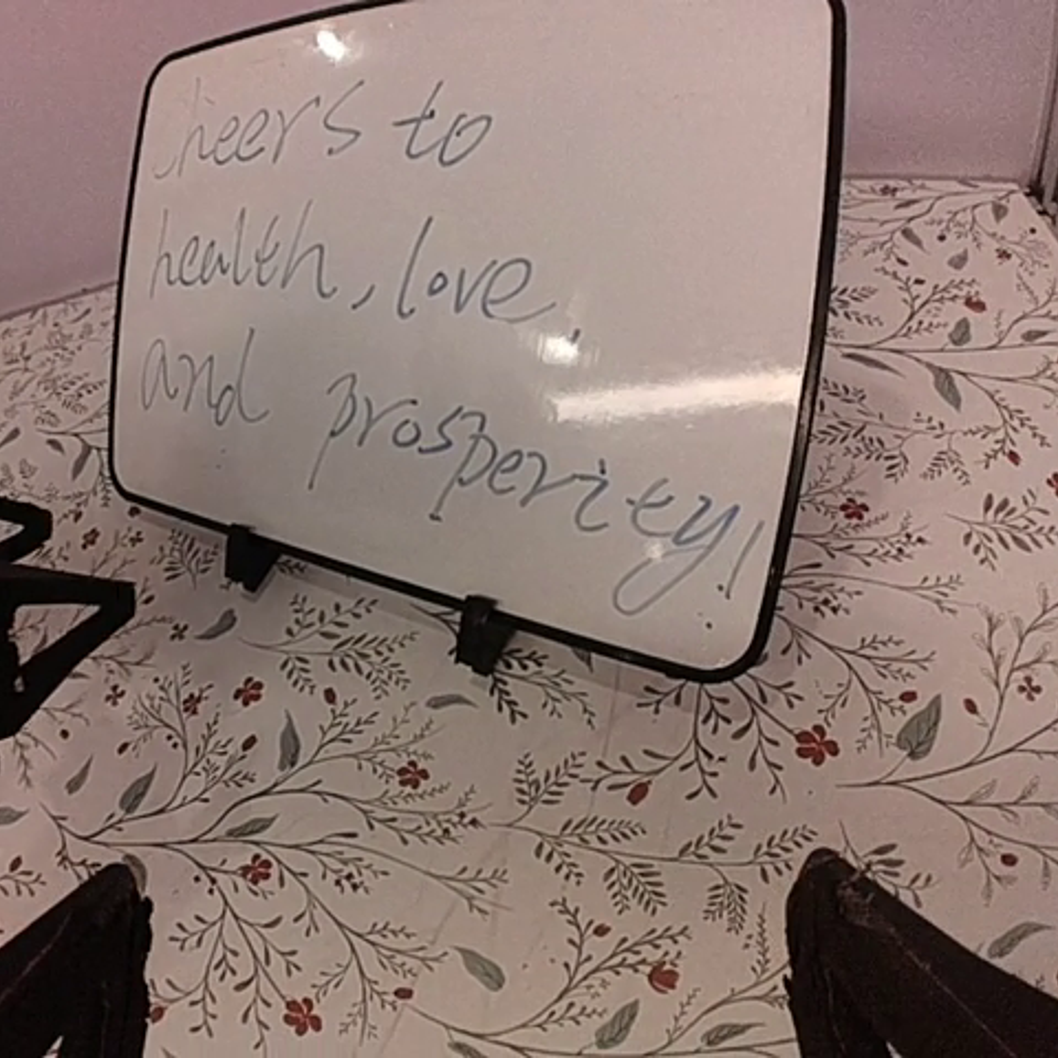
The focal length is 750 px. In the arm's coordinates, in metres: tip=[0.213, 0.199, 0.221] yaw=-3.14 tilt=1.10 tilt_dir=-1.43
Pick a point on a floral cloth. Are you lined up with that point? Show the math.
Floral cloth: pixel (402, 854)
Going straight down, the gripper lands at: (612, 968)
Offset right in the picture ≈ -0.088 m
Offset up in the picture ≈ 0.057 m
Picture right, in the arm's axes = (cos(yaw), sin(yaw)) = (cos(-3.14), sin(-3.14)) = (-1.000, -0.002)
Picture up, in the arm's axes = (-sin(yaw), cos(yaw)) = (0.002, -1.000)
Move = offset right × picture right + offset up × picture up = -0.088 × (-1.000, -0.002) + 0.057 × (0.002, -1.000) = (0.088, -0.057) m
Goal = tip + move = (0.213, 0.199) + (0.088, -0.057) = (0.301, 0.142) m
Length of the move = √(0.088² + (-0.057)²) = 0.105 m
Lined up (within 0.02 m)? 0.105 ≥ 0.02, so no
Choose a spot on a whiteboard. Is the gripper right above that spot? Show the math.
Whiteboard: pixel (477, 265)
Going straight down, the gripper lands at: (612, 968)
Offset right in the picture ≈ -0.012 m
Offset up in the picture ≈ 0.265 m
Picture right, in the arm's axes = (cos(yaw), sin(yaw)) = (cos(-3.14), sin(-3.14)) = (-1.000, -0.002)
Picture up, in the arm's axes = (-sin(yaw), cos(yaw)) = (0.002, -1.000)
Move = offset right × picture right + offset up × picture up = -0.012 × (-1.000, -0.002) + 0.265 × (0.002, -1.000) = (0.013, -0.265) m
Goal = tip + move = (0.213, 0.199) + (0.013, -0.265) = (0.226, -0.066) m
Length of the move = √(0.013² + (-0.265)²) = 0.265 m
Lined up (within 0.02 m)? 0.265 ≥ 0.02, so no
